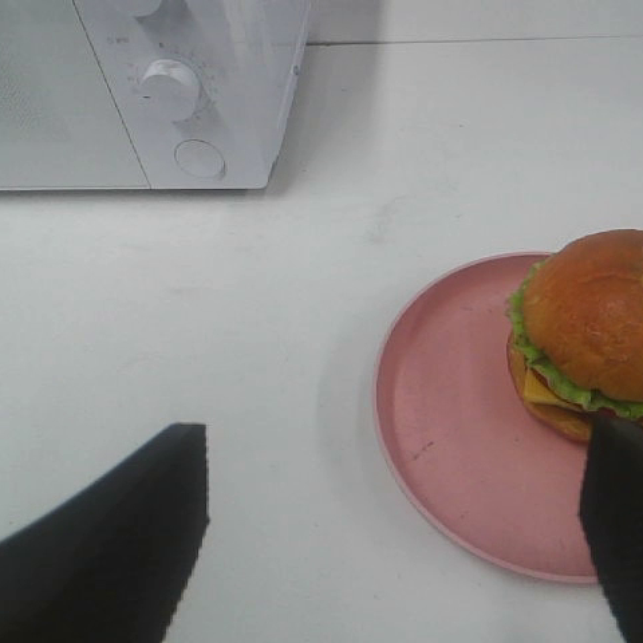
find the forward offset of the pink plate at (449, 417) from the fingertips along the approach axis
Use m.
0.241 m.
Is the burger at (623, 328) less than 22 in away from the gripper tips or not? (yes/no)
Yes.
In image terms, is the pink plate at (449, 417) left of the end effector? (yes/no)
No.
